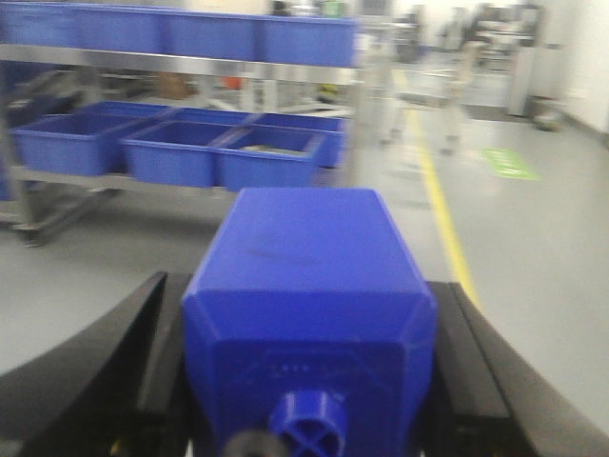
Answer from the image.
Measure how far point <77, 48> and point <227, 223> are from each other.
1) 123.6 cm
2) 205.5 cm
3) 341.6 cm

2

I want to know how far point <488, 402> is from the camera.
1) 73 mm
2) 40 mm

1

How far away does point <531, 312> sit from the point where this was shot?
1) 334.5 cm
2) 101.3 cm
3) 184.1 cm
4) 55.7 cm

3

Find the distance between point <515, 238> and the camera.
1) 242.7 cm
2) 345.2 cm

1

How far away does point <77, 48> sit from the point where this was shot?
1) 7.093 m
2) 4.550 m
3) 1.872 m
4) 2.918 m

3

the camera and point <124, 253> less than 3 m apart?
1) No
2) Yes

2

